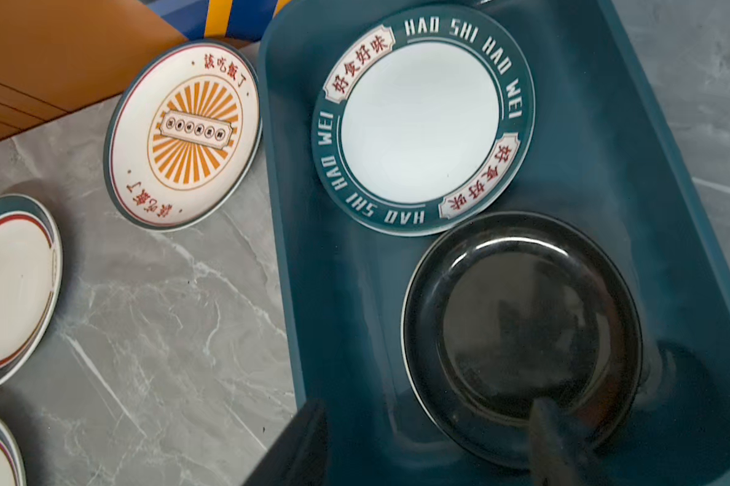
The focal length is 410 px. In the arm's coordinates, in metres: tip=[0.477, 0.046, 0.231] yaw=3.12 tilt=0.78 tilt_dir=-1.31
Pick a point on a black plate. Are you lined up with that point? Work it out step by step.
Black plate: at (520, 310)
Going straight down, the gripper lands at: (501, 344)
Error right in the picture: about 0.014 m
Error up in the picture: about 0.021 m
Picture right, in the arm's axes = (cos(yaw), sin(yaw)) = (cos(3.12), sin(3.12)) = (-1.000, 0.022)
Picture up, in the arm's axes = (-sin(yaw), cos(yaw)) = (-0.022, -1.000)
Move = error right * picture right + error up * picture up = 0.014 * (-1.000, 0.022) + 0.021 * (-0.022, -1.000) = (-0.014, -0.021) m
Goal = tip + move = (0.477, 0.046) + (-0.014, -0.021) = (0.463, 0.025) m
Length of the move = sqrt((-0.014)^2 + (-0.021)^2) = 0.025 m
Lined up (within 0.02 m)? 0.025 >= 0.02, so no
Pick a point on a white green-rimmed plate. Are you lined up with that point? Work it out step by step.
White green-rimmed plate: at (422, 126)
Going straight down, the gripper lands at: (501, 344)
Error right in the picture: about -0.054 m
Error up in the picture: about 0.154 m
Picture right, in the arm's axes = (cos(yaw), sin(yaw)) = (cos(3.12), sin(3.12)) = (-1.000, 0.022)
Picture up, in the arm's axes = (-sin(yaw), cos(yaw)) = (-0.022, -1.000)
Move = error right * picture right + error up * picture up = -0.054 * (-1.000, 0.022) + 0.154 * (-0.022, -1.000) = (0.051, -0.155) m
Goal = tip + move = (0.477, 0.046) + (0.051, -0.155) = (0.528, -0.109) m
Length of the move = sqrt(0.051^2 + (-0.155)^2) = 0.163 m
Lined up (within 0.02 m)? 0.163 >= 0.02, so no
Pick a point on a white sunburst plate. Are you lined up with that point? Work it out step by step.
White sunburst plate: at (184, 126)
Going straight down, the gripper lands at: (501, 344)
Error right in the picture: about -0.301 m
Error up in the picture: about 0.188 m
Picture right, in the arm's axes = (cos(yaw), sin(yaw)) = (cos(3.12), sin(3.12)) = (-1.000, 0.022)
Picture up, in the arm's axes = (-sin(yaw), cos(yaw)) = (-0.022, -1.000)
Move = error right * picture right + error up * picture up = -0.301 * (-1.000, 0.022) + 0.188 * (-0.022, -1.000) = (0.297, -0.195) m
Goal = tip + move = (0.477, 0.046) + (0.297, -0.195) = (0.774, -0.149) m
Length of the move = sqrt(0.297^2 + (-0.195)^2) = 0.355 m
Lined up (within 0.02 m)? 0.355 >= 0.02, so no
